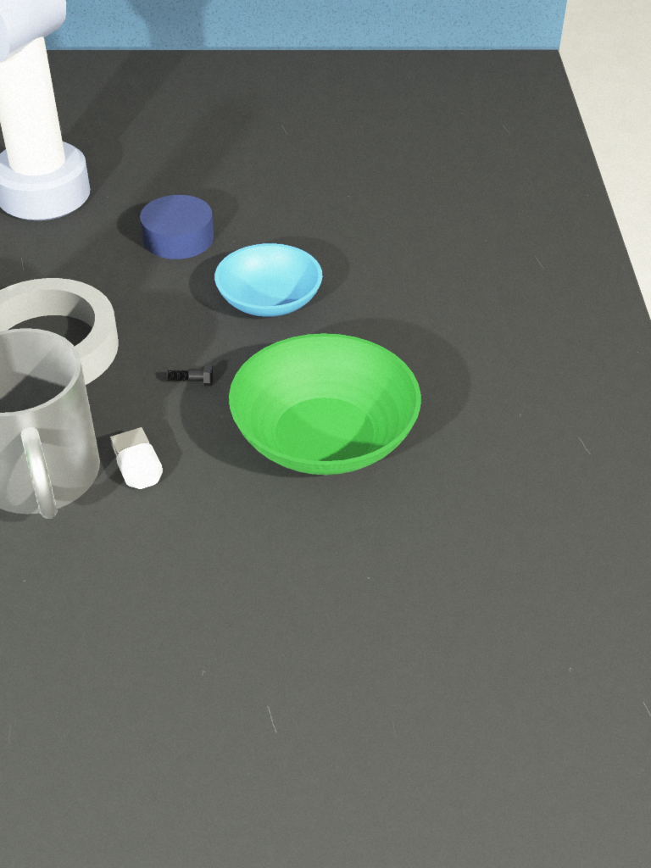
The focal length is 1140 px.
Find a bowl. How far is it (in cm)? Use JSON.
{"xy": [325, 403], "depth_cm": 77.2}
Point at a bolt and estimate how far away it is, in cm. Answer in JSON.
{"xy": [192, 375], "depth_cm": 78.4}
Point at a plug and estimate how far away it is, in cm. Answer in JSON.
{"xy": [136, 459], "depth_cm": 71.4}
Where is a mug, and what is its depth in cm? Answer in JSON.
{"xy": [45, 425], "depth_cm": 66.0}
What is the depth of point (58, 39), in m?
1.178
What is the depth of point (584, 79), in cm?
246.2
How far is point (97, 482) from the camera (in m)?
0.724
